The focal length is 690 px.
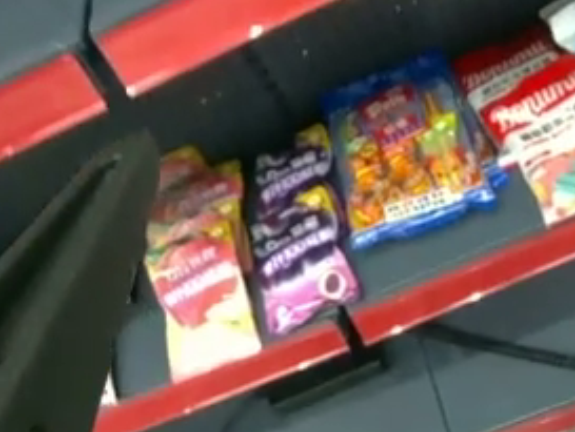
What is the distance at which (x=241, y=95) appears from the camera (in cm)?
87.9

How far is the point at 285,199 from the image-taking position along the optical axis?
0.850 m

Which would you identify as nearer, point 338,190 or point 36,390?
point 36,390

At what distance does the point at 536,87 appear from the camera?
2.404 feet

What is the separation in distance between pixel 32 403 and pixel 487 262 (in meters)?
0.668

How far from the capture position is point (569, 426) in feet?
3.263

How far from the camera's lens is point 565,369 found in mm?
991

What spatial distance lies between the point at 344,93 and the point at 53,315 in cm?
79.4

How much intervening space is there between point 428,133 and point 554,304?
1.422 ft

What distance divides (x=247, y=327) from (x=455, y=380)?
42.1cm

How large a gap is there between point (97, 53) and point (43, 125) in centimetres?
5.9

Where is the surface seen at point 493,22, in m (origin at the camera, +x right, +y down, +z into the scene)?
(0.259, -0.242, 0.837)

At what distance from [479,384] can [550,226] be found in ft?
1.408

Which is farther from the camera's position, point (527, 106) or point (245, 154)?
point (245, 154)

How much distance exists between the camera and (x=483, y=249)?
70.6 centimetres

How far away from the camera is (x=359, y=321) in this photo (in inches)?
29.61

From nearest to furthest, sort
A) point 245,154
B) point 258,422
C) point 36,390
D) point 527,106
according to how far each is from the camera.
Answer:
point 36,390, point 527,106, point 245,154, point 258,422

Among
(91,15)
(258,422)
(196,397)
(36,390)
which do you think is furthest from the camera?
(258,422)

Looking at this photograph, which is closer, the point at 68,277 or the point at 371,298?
the point at 68,277

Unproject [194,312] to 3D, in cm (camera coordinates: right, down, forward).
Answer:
(-10.2, 11.1, 82.1)

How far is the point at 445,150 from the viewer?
2.483ft

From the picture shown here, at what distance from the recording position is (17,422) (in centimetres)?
8.2

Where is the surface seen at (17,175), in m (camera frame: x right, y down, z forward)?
(-0.341, -0.052, 0.946)
